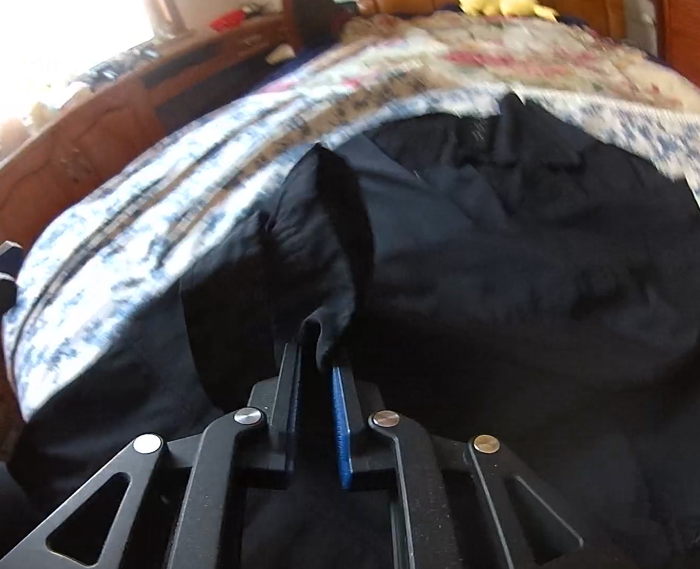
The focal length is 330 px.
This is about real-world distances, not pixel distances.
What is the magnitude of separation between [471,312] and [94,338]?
31.1cm

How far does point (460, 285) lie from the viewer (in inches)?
7.69

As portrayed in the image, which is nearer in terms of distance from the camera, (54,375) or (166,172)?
(54,375)

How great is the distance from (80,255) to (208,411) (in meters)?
0.385

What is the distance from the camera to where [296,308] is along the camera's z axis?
12.7 centimetres

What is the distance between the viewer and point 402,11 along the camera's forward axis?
1.233 metres

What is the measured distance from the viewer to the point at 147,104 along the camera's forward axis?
91.1 cm

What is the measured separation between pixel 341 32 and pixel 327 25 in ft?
0.246

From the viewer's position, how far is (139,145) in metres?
0.941

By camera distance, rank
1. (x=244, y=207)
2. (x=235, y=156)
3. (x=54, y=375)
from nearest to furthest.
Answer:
(x=54, y=375)
(x=244, y=207)
(x=235, y=156)

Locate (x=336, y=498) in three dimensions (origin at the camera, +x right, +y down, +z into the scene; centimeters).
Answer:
(-0.3, 9.5, 12.2)

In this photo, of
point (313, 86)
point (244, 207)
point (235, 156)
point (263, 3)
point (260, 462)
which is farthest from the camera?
point (263, 3)

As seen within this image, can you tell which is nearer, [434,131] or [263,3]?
[434,131]

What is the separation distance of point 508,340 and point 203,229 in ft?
1.040

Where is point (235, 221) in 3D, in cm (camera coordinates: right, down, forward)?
(-12.0, -6.6, 32.2)

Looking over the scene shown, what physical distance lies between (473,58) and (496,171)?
659mm

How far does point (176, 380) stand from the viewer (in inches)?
7.07

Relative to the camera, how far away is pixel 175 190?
43.5 cm

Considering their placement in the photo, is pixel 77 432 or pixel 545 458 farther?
pixel 77 432

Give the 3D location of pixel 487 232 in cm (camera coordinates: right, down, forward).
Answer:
(10.4, -3.8, 22.7)

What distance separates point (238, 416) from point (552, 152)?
351mm

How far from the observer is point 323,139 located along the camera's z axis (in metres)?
0.435

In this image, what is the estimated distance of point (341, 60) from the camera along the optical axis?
851 millimetres
